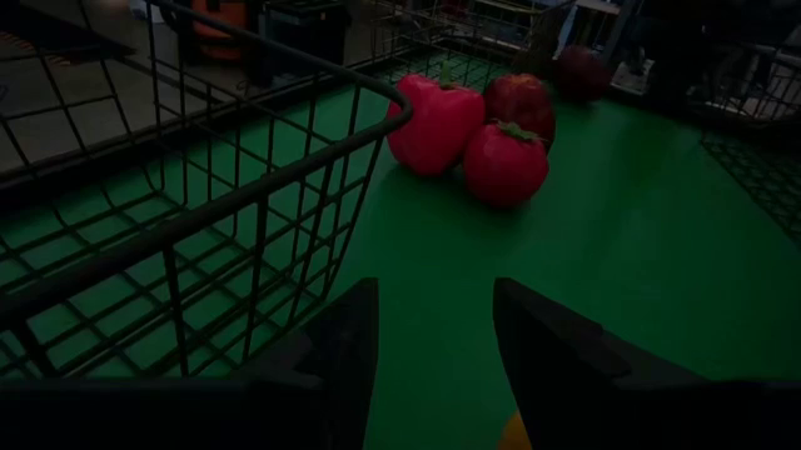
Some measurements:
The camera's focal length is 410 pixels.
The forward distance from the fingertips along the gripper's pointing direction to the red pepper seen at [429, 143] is 23.0 cm.
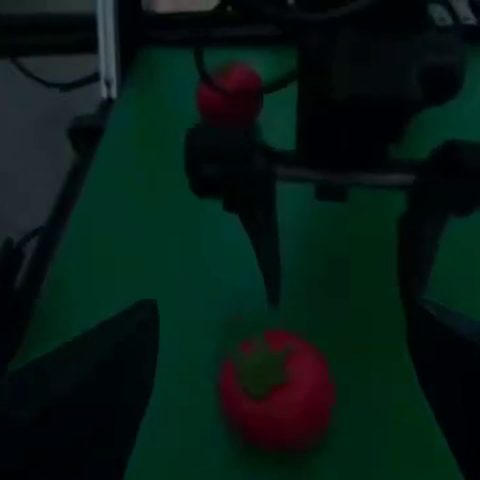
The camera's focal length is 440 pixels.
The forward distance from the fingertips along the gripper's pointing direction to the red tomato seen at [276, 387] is 10.0 cm.
